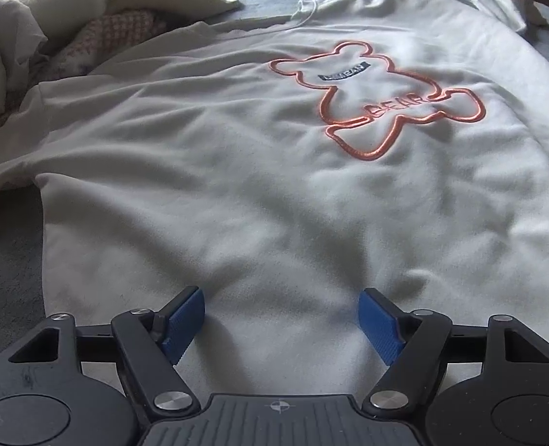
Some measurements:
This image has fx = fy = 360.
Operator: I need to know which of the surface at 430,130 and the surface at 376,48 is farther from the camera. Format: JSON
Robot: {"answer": "surface at 376,48"}
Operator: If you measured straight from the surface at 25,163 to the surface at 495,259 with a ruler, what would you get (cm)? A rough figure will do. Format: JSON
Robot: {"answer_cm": 31}
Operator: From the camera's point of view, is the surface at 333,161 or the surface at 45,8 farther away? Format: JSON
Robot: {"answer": "surface at 45,8"}
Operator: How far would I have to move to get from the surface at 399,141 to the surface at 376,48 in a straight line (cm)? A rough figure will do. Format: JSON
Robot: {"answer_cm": 17}
